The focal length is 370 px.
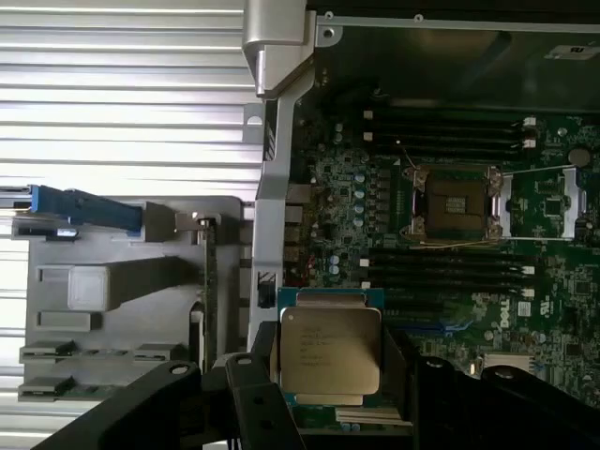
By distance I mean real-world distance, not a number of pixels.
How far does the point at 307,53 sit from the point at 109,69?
0.912ft

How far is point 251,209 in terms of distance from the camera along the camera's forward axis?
37.3 cm

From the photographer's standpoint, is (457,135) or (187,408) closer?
(187,408)

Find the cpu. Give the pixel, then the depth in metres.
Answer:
[329,349], 0.137 metres

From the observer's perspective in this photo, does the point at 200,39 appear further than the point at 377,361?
Yes

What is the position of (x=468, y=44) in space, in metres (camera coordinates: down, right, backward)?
(-0.115, 0.105, -0.227)

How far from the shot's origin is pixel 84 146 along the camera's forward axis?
0.383 m

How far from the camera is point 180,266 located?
366 mm

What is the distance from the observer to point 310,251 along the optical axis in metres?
0.352

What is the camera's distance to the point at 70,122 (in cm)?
38.5

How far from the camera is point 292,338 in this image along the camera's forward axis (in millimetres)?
139

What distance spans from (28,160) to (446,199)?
0.431 meters

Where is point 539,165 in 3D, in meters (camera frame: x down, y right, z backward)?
(-0.062, 0.231, -0.351)

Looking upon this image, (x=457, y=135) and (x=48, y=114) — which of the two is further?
(x=48, y=114)

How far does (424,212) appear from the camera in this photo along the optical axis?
34.9 cm

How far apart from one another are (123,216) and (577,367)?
0.433m

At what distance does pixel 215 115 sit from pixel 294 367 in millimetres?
304

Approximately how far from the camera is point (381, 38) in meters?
0.225
